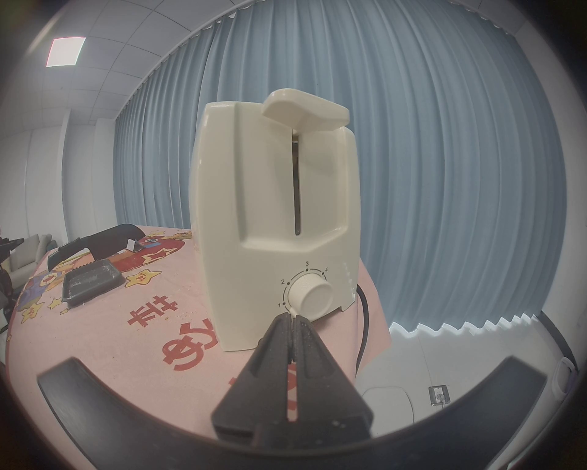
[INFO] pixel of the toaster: (257, 233)
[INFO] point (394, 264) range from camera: 31.9 inches
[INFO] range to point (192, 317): 4.9 inches
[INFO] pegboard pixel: no pegboard in view
